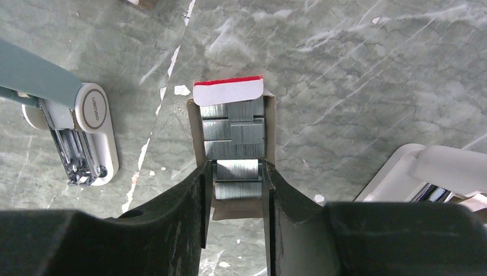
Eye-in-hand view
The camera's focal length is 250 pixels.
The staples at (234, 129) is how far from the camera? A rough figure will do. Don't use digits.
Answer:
one hundred thirty-six millimetres
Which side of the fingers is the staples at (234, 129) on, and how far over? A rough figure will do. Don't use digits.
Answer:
left two millimetres
